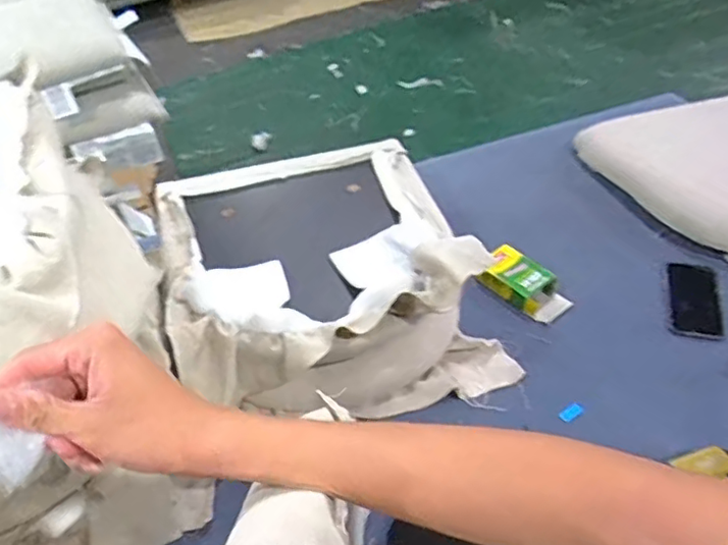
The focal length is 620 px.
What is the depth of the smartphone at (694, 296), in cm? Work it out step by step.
Edges: (694, 265), (694, 336)
Real size parallel to the image plane ≈ 11.4 cm
Size in pixels = 336 − 265 = 71 px
Depth = focal length × real size ÷ size in pixels = 620 × 11.4 ÷ 71 = 99.5 cm
